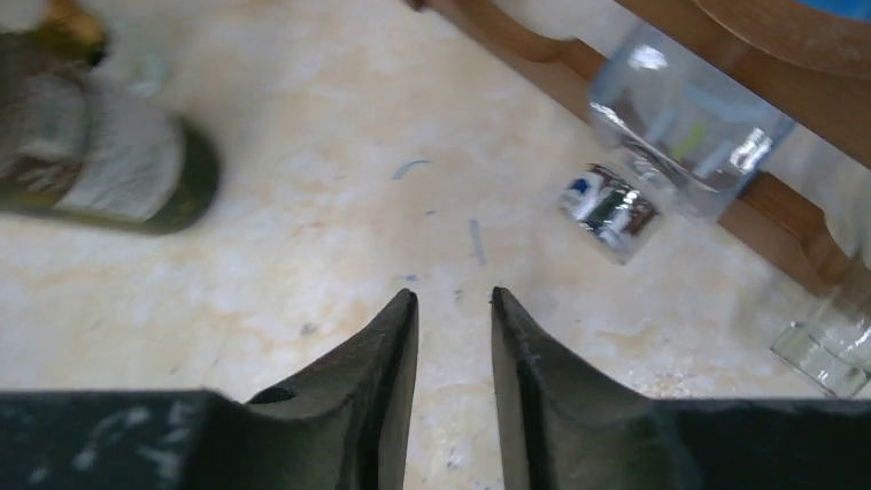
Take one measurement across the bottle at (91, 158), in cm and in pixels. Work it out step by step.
Actual size ≈ 6.3 cm
Edges: (82, 221), (103, 82)
Size in pixels = √((103 - 82)² + (221 - 82)²) = 141 px
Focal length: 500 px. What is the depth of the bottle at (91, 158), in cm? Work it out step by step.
Depth = focal length × actual size / size in pixels = 500 × 6.3 / 141 = 22.3 cm
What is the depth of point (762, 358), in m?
0.22
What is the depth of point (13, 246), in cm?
31.3
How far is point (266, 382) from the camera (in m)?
0.27
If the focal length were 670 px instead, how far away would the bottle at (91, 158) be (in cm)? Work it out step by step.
Depth = focal length × actual size / size in pixels = 670 × 6.3 / 141 = 29.9 cm
